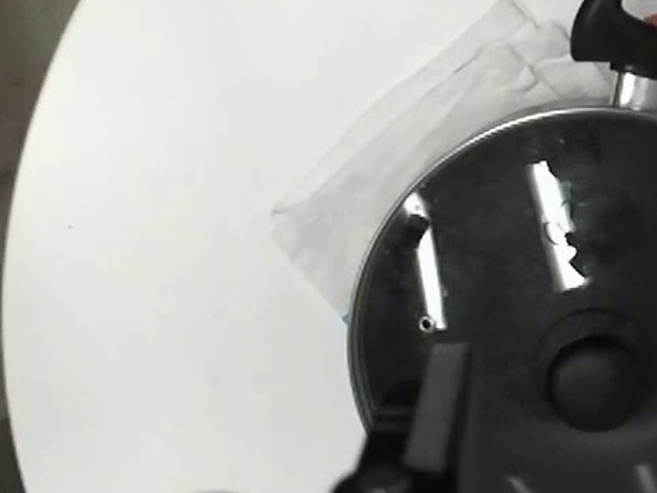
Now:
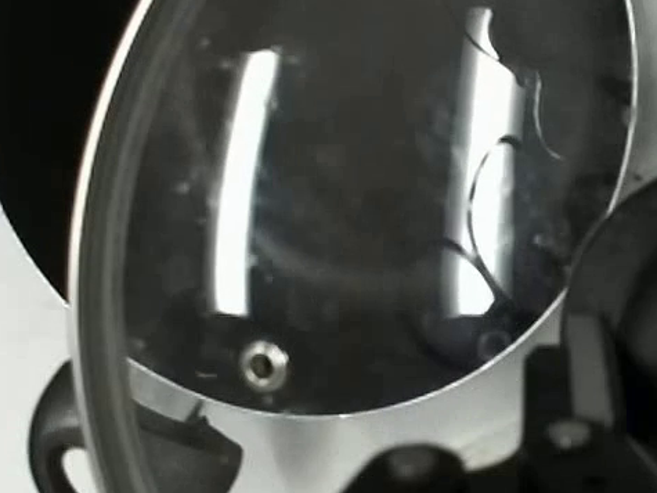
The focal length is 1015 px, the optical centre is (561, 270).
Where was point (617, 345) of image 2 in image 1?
on the gripper
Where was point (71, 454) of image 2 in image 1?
out of view
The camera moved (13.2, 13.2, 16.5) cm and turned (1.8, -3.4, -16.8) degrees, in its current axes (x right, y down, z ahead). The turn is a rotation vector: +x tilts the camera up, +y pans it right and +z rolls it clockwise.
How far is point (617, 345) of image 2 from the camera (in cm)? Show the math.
Match in image 1: it moves with the camera, so can't triangulate
Depth ≈ 15.9 cm
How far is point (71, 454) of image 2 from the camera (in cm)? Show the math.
Match in image 1: out of view, so can't triangulate
Depth ≈ 39.2 cm
